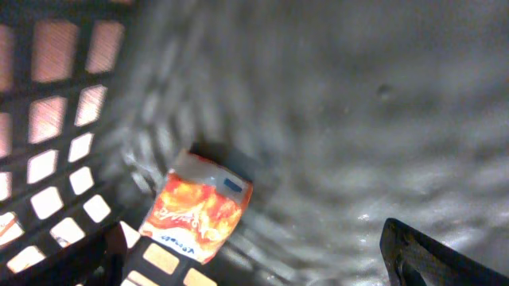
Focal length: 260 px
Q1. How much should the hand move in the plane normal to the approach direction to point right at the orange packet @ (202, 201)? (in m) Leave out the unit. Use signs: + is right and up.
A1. -0.031, -0.027

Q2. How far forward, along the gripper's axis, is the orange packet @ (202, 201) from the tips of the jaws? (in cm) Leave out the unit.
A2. 5.3

